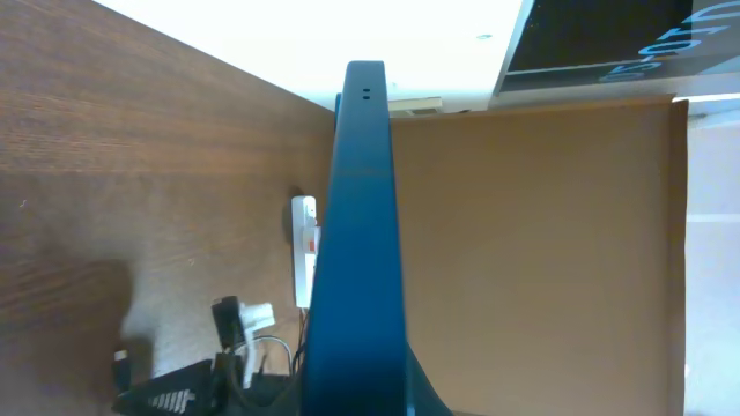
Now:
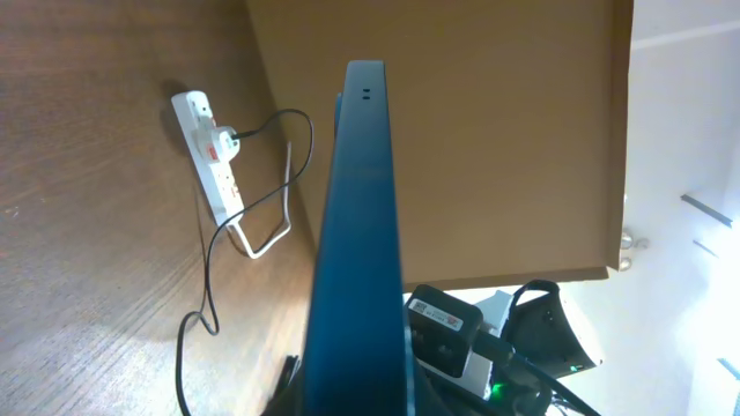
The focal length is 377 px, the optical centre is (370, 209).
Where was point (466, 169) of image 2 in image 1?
[519, 302]
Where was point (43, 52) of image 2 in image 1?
[234, 160]
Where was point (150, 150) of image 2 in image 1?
[270, 235]
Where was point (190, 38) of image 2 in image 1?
[312, 157]
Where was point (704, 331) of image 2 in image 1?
out of view
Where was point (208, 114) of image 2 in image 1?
[313, 215]
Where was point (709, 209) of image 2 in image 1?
out of view
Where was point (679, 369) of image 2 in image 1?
out of view
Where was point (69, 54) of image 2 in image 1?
[246, 162]
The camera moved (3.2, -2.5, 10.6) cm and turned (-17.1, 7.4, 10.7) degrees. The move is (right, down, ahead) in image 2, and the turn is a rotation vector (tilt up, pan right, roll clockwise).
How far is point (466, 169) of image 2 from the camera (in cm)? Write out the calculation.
Match in image 1: (519, 302)
Lens distortion: small
With the camera's turn undone = (519, 302) rotated by (17.1, -7.4, -10.7) degrees = (467, 164)
Disparity in y = 164 - 169 = -5 px, too small to triangulate
Depth ≈ 93.7 cm
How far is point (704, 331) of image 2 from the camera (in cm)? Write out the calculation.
Match in image 1: out of view, so can't triangulate
Depth ≈ 263.5 cm
